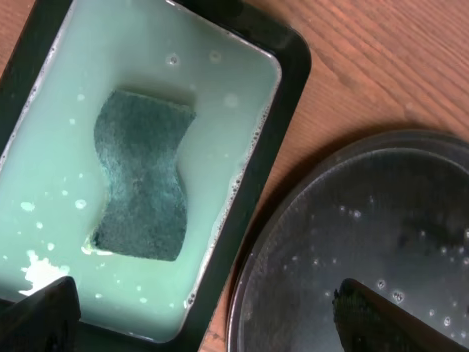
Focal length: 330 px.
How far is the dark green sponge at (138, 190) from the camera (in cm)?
23.1
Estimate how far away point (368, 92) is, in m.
0.305
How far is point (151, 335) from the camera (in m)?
0.261
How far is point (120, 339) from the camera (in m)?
0.252
